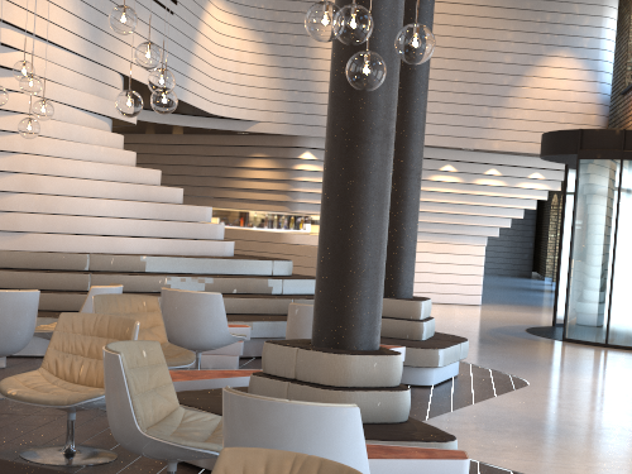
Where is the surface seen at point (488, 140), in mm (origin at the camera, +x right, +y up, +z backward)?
(2846, 1579, -18465)

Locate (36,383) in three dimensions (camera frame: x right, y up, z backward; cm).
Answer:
(-155, -81, -614)

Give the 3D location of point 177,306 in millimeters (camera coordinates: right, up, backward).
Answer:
(-1092, -550, -8774)

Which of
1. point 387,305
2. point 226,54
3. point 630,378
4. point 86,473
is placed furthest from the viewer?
point 226,54

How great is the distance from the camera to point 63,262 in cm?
1047

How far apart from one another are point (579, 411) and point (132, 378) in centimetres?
478

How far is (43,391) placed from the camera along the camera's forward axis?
6060 millimetres

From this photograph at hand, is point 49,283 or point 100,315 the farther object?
point 49,283

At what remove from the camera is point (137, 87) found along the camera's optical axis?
1428 centimetres

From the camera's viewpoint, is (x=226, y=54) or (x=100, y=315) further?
(x=226, y=54)

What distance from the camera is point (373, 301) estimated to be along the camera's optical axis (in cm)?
597

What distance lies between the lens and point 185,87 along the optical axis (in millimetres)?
15624

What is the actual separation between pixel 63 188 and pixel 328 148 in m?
5.23

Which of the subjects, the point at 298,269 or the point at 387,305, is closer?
the point at 387,305

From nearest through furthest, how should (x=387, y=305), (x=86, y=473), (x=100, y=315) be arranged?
(x=86, y=473) < (x=100, y=315) < (x=387, y=305)

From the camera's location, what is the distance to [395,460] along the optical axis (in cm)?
488

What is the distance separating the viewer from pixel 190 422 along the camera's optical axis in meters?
5.29

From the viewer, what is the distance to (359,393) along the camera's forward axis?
225 inches

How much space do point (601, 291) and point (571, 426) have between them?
638 cm

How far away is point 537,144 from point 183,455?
14.6 m

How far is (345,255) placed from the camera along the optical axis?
5.92 meters

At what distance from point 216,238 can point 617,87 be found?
10.5m

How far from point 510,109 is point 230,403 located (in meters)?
15.1
